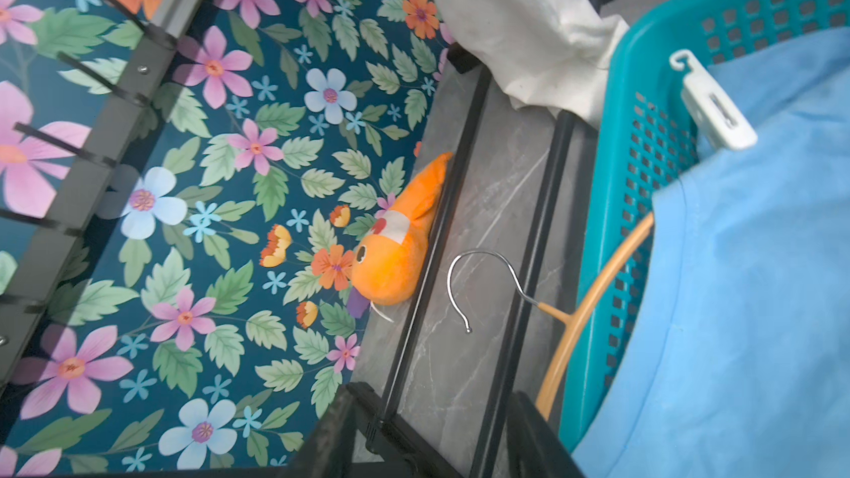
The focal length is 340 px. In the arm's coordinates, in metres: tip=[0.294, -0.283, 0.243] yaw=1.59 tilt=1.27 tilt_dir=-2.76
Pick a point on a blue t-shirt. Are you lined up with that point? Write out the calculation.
Blue t-shirt: at (769, 407)
Where the gripper would land if lowered straight down: (648, 443)
Error right in the picture ≈ 0.052 m
Error up in the picture ≈ 0.011 m
Picture right, in the arm's axes = (cos(yaw), sin(yaw)) = (cos(1.59), sin(1.59)) = (-0.019, 1.000)
Picture up, in the arm's axes = (-sin(yaw), cos(yaw)) = (-1.000, -0.019)
Move = error right * picture right + error up * picture up = 0.052 * (-0.019, 1.000) + 0.011 * (-1.000, -0.019) = (-0.012, 0.052) m
Target = tip + move = (0.294, -0.283) + (-0.012, 0.052) = (0.282, -0.231) m
Length of the move = sqrt((-0.012)^2 + 0.052^2) = 0.053 m
Lined up (within 0.02 m)? 0.053 >= 0.02, so no
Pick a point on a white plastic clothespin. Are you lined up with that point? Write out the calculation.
White plastic clothespin: at (715, 113)
Where the gripper would land if lowered straight down: (648, 443)
Error right in the picture ≈ 0.095 m
Error up in the picture ≈ 0.146 m
Picture right, in the arm's axes = (cos(yaw), sin(yaw)) = (cos(1.59), sin(1.59)) = (-0.019, 1.000)
Picture up, in the arm's axes = (-sin(yaw), cos(yaw)) = (-1.000, -0.019)
Move = error right * picture right + error up * picture up = 0.095 * (-0.019, 1.000) + 0.146 * (-1.000, -0.019) = (-0.148, 0.092) m
Target = tip + move = (0.294, -0.283) + (-0.148, 0.092) = (0.146, -0.191) m
Length of the move = sqrt((-0.148)^2 + 0.092^2) = 0.174 m
Lined up (within 0.02 m)? 0.174 >= 0.02, so no
